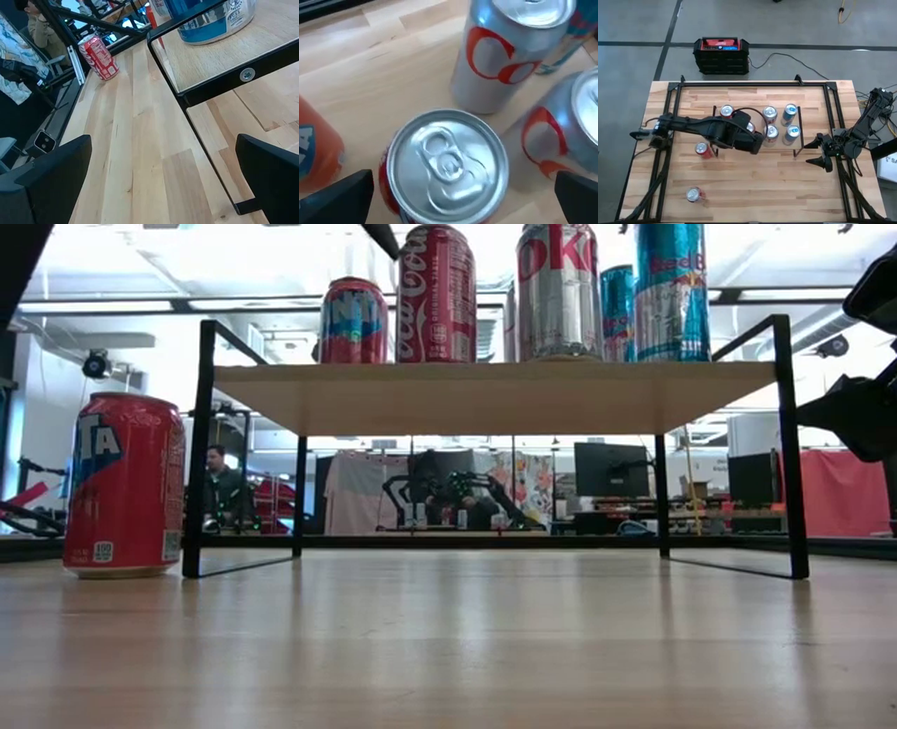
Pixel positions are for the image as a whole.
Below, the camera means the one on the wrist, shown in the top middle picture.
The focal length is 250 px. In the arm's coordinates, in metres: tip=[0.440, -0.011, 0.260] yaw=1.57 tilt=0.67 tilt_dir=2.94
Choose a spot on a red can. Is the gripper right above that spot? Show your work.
Red can: pixel (445, 173)
Going straight down, the gripper lands at: (464, 181)
Error right in the picture ~ -0.009 m
Error up in the picture ~ 0.004 m
Picture right, in the arm's axes = (cos(yaw), sin(yaw)) = (cos(1.57), sin(1.57)) = (0.001, 1.000)
Picture up, in the arm's axes = (-sin(yaw), cos(yaw)) = (-1.000, 0.001)
Move = error right * picture right + error up * picture up = -0.009 * (0.001, 1.000) + 0.004 * (-1.000, 0.001) = (-0.004, -0.009) m
Target = tip + move = (0.440, -0.011) + (-0.004, -0.009) = (0.436, -0.020) m
Distance to move = sqrt((-0.004)**2 + (-0.009)**2) = 0.010 m
Lined up (within 0.02 m)? 0.010 < 0.02, so yes
